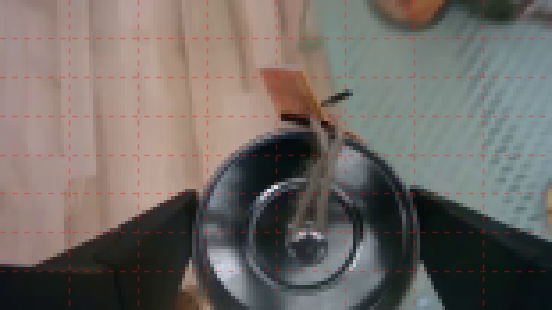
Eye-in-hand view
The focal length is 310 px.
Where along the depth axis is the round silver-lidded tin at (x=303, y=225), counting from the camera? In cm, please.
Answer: 9.8 centimeters from the camera.
